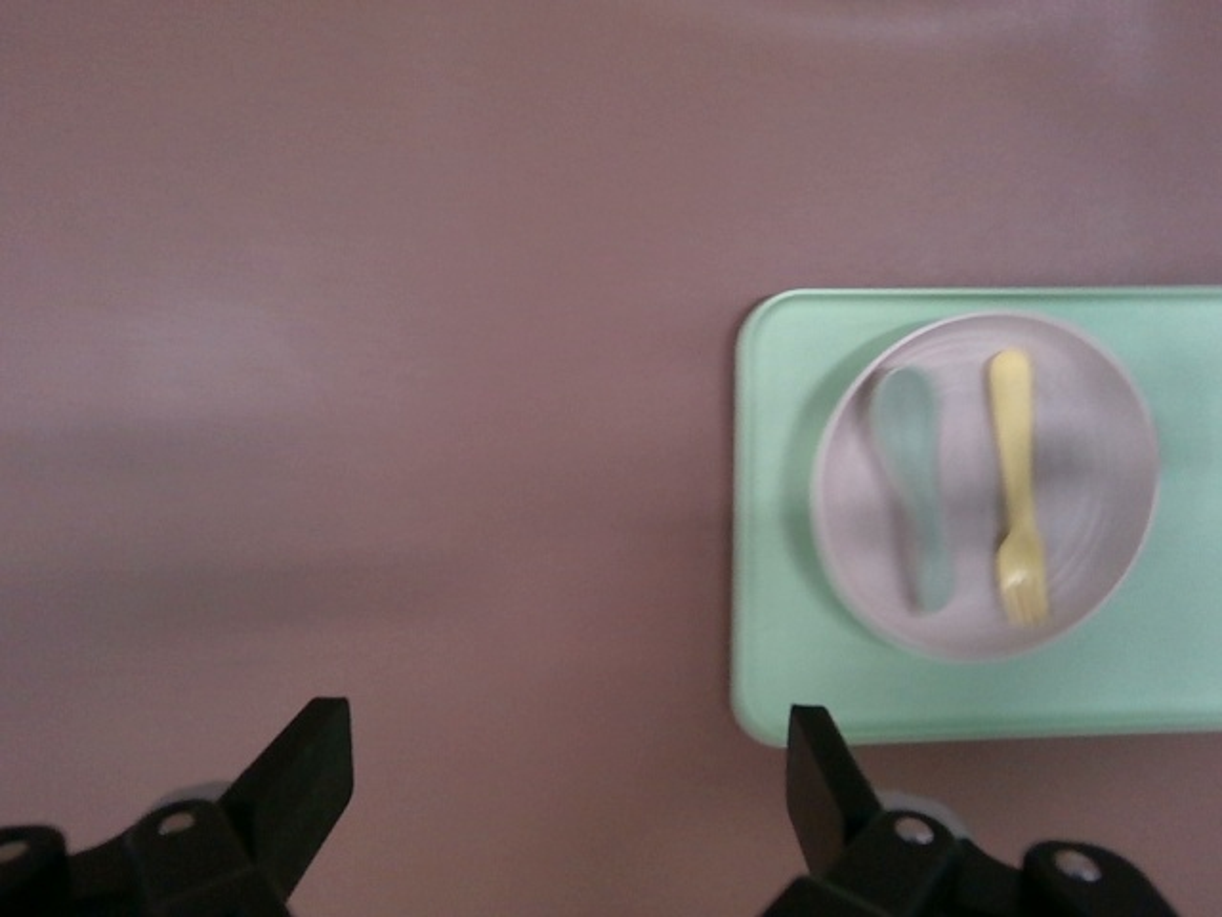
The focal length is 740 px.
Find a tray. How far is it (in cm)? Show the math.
Location: (1138, 669)
Edge pixels: (976, 291), (976, 738)
Size in pixels = 738 - 291 = 447 px
Physical size ≈ 26.6 cm
Depth = focal length × physical size / size in pixels = 740 × 26.6 / 447 = 44.0 cm
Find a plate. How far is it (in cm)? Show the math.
Location: (1096, 444)
Edge pixels: (984, 314), (984, 660)
Size in pixels = 660 - 314 = 346 px
Physical size ≈ 19.6 cm
Depth = focal length × physical size / size in pixels = 740 × 19.6 / 346 = 41.9 cm
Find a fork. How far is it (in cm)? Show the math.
Location: (1012, 377)
Edge pixels: (1007, 350), (1023, 625)
Size in pixels = √((1023 - 1007)² + (625 - 350)²) = 275 px
Physical size ≈ 15.7 cm
Depth = focal length × physical size / size in pixels = 740 × 15.7 / 275 = 42.2 cm
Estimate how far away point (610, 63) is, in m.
0.40
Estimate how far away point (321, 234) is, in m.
0.40
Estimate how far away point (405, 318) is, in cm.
41.1
